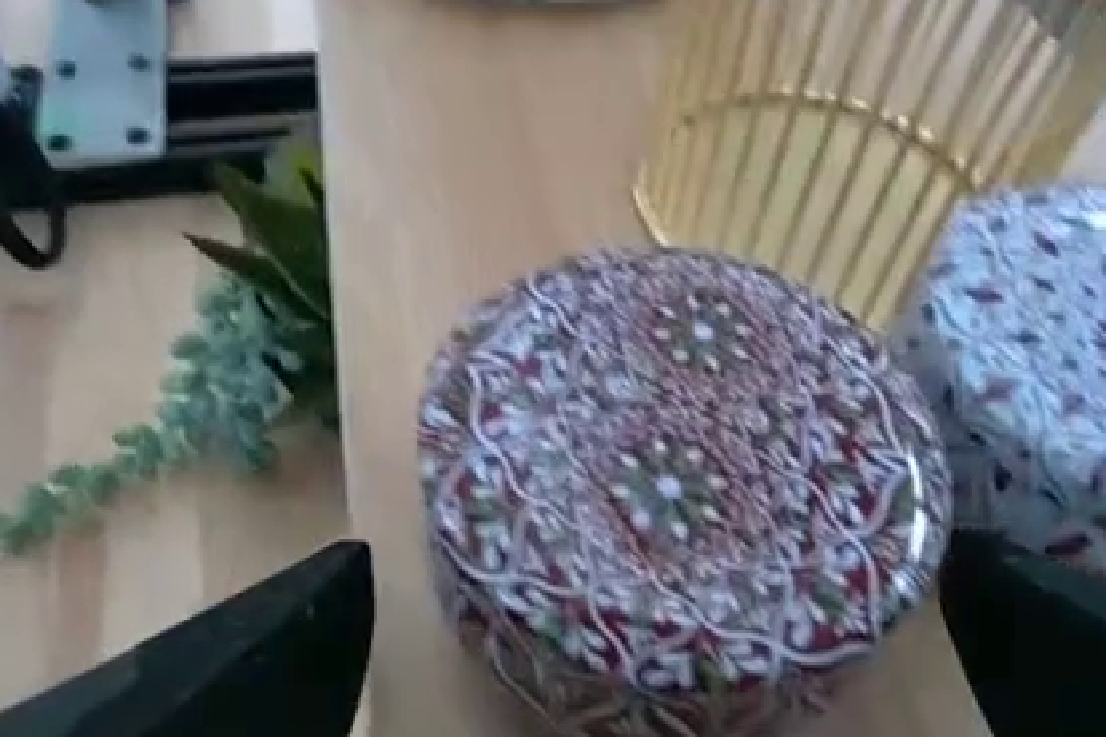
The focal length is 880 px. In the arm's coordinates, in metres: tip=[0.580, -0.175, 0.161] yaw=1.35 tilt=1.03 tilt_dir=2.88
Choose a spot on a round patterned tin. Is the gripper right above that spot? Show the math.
Round patterned tin: at (685, 479)
Going straight down, the gripper lands at: (669, 583)
Gap right in the picture ~ -0.001 m
Gap up in the picture ~ 0.001 m
Picture right, in the arm's axes = (cos(yaw), sin(yaw)) = (cos(1.35), sin(1.35)) = (0.219, 0.976)
Picture up, in the arm's axes = (-sin(yaw), cos(yaw)) = (-0.976, 0.219)
Move = gap right * picture right + gap up * picture up = -0.001 * (0.219, 0.976) + 0.001 * (-0.976, 0.219) = (-0.001, -0.001) m
Goal = tip + move = (0.580, -0.175) + (-0.001, -0.001) = (0.579, -0.176) m
Length of the move = sqrt((-0.001)**2 + (-0.001)**2) = 0.001 m
Lined up (within 0.02 m)? 0.001 < 0.02, so yes
